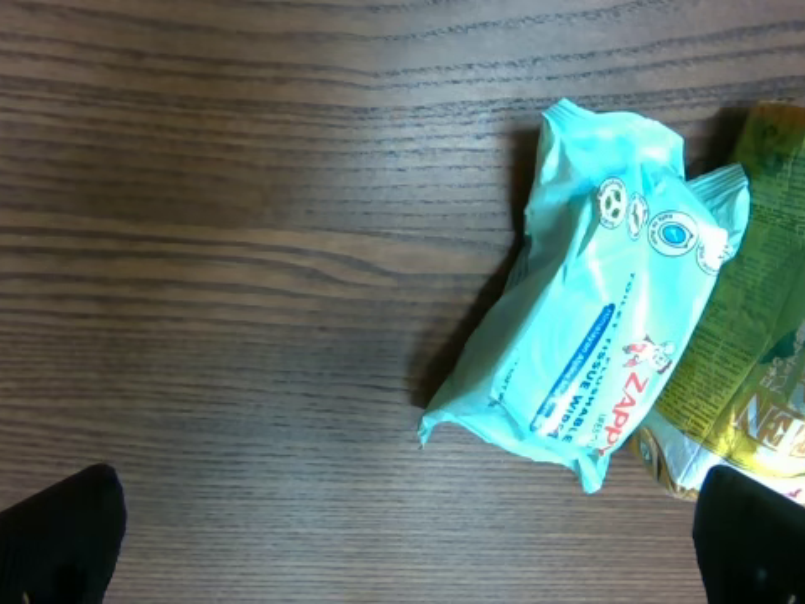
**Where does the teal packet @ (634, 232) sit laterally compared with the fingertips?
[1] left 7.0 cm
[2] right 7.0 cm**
2

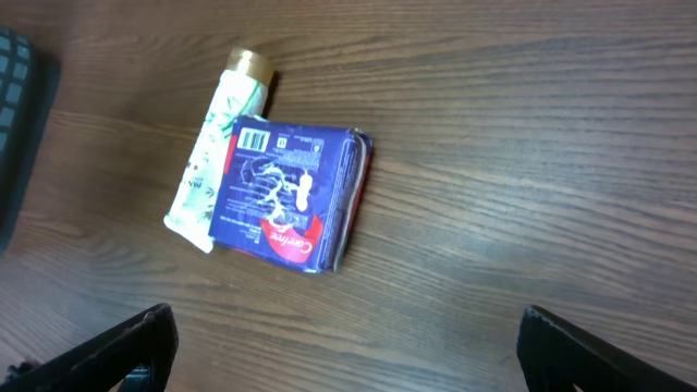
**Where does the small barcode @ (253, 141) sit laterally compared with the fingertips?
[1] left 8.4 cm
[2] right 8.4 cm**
1

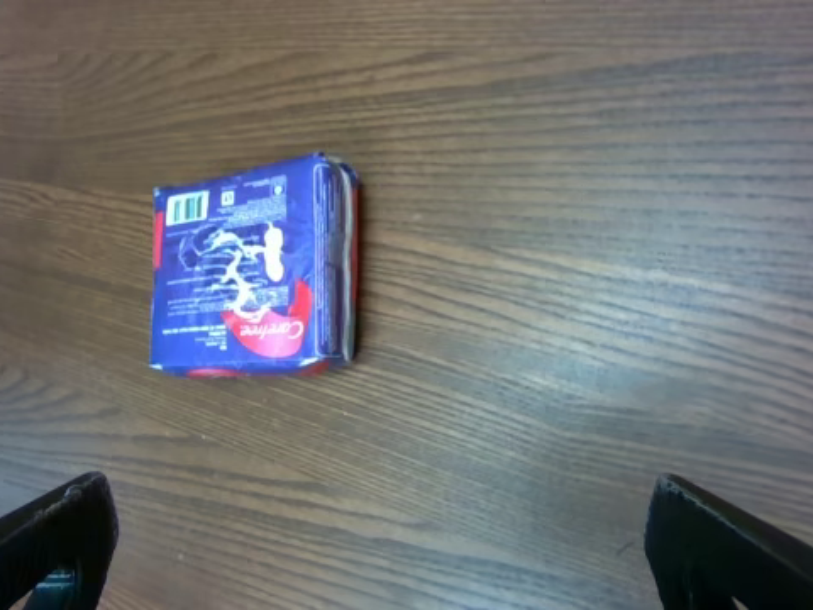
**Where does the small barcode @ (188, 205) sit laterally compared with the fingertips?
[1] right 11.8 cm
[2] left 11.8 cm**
2

